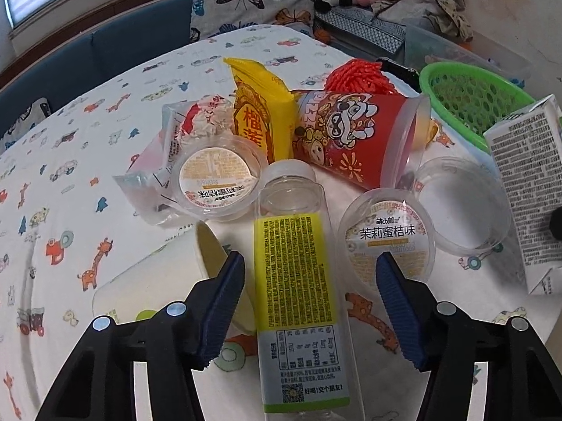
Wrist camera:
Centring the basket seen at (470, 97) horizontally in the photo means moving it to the left.
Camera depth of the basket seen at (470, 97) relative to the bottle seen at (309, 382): farther.
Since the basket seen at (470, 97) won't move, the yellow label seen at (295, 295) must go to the right in the image to meet it.
